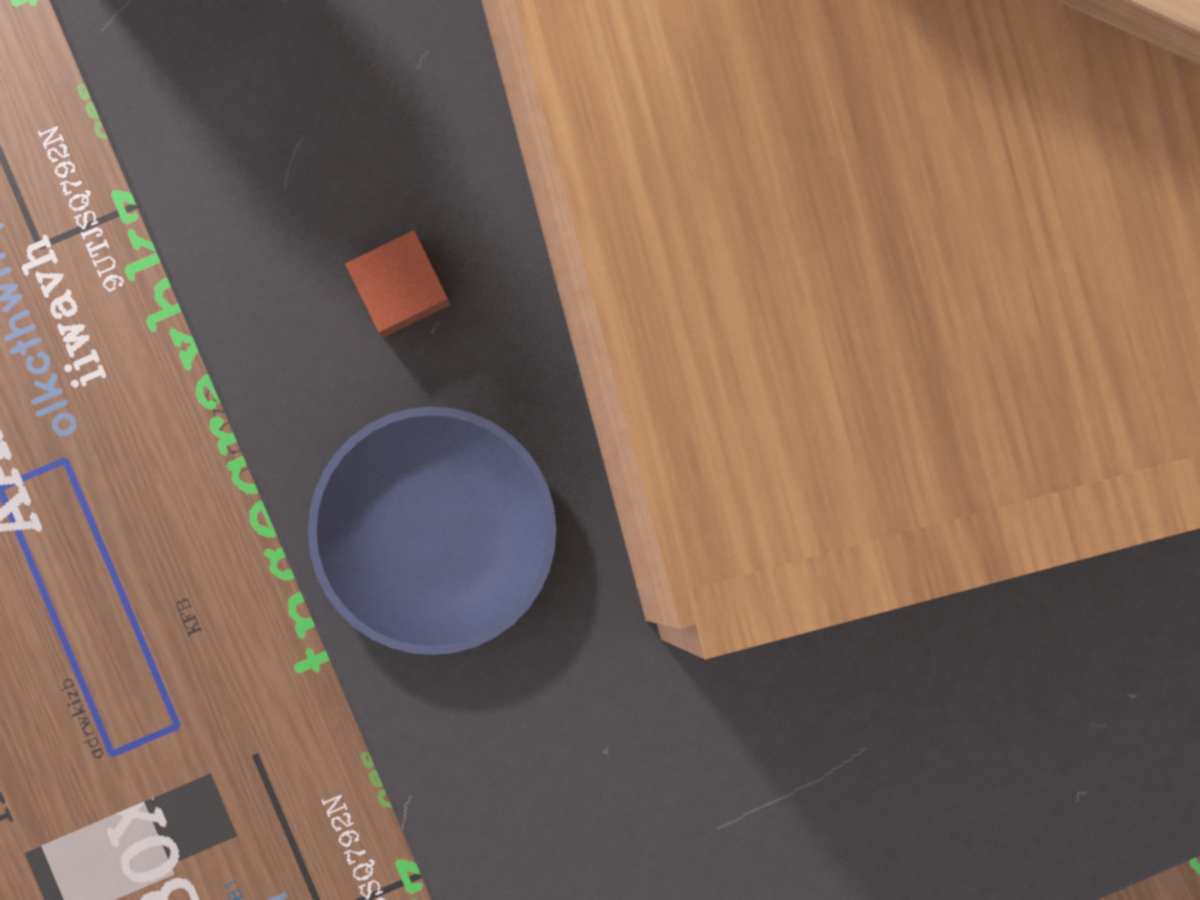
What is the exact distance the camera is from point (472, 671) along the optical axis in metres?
1.32

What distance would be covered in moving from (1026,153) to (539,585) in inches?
20.01

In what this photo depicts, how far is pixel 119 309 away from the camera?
2.04 meters

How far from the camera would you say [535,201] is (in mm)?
1312

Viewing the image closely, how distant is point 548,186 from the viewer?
0.99m

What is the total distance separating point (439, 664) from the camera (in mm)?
1325

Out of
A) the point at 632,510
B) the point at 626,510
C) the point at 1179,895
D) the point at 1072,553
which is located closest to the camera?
the point at 1072,553

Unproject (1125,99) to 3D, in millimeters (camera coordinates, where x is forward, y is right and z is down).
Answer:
(822, 115, -76)

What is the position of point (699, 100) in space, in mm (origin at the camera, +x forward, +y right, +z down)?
(822, 22, -76)

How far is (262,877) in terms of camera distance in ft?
6.66

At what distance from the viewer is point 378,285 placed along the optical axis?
1.30 m

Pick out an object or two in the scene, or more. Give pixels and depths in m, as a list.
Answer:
- block (397, 284): 1.304 m

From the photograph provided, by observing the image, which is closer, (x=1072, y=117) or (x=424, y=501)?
(x=1072, y=117)

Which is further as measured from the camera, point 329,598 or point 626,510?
point 329,598

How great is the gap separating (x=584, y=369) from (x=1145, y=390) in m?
0.41

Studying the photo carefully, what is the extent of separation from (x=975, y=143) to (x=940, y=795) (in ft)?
1.76

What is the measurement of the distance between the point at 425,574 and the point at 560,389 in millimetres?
81

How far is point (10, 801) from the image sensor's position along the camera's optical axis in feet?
6.66
